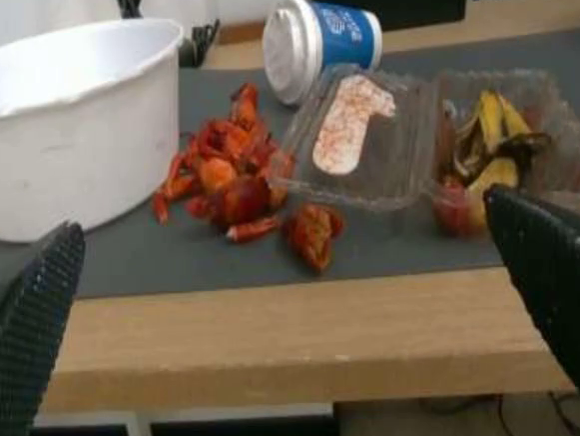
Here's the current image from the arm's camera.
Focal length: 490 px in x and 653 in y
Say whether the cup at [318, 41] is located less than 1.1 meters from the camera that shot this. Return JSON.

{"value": true}

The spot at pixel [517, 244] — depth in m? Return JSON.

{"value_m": 0.115}

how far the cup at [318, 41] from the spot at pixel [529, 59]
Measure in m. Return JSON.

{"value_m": 0.252}

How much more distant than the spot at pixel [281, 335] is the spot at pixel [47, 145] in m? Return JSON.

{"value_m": 0.050}

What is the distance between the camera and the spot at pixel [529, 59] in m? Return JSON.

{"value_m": 0.569}

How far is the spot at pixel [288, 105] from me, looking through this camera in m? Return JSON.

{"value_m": 0.525}

